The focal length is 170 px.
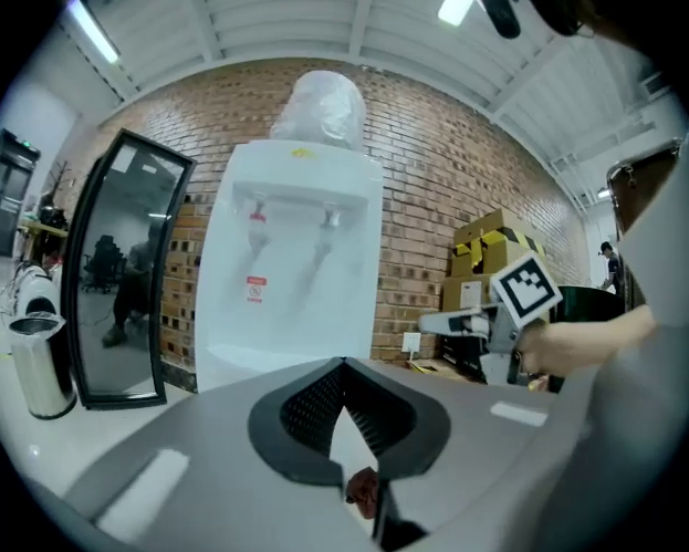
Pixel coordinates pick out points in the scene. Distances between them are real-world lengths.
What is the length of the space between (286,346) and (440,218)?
88.4 cm

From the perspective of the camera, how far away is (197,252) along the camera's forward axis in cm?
59.0

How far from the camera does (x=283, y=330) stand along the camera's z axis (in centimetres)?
26.5

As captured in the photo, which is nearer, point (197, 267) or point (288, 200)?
point (288, 200)

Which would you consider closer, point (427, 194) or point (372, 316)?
point (372, 316)

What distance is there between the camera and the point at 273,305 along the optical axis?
266 millimetres

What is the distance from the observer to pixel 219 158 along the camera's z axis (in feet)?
2.059

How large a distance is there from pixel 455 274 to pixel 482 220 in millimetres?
258

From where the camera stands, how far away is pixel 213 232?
23.1cm

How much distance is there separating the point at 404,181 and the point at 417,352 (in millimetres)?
831

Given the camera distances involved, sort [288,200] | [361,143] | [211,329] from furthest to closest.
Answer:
[361,143] > [288,200] > [211,329]

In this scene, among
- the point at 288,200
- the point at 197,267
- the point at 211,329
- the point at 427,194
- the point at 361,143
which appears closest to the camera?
the point at 211,329

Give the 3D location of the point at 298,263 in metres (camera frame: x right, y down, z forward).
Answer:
(-0.080, -0.021, 0.280)

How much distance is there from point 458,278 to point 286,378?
30.10 inches

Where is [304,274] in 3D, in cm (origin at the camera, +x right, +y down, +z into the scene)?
(-6.8, -0.2, 28.1)

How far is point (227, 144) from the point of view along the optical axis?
63.8 cm

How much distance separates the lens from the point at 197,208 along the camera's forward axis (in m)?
0.599

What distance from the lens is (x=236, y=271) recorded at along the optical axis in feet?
0.839

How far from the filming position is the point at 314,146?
263 mm

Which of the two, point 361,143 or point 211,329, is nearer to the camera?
point 211,329

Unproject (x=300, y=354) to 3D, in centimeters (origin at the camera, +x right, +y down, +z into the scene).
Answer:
(-7.5, 13.5, 26.4)

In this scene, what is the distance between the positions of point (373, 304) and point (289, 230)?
0.194 meters

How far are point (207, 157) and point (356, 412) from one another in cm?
115.8
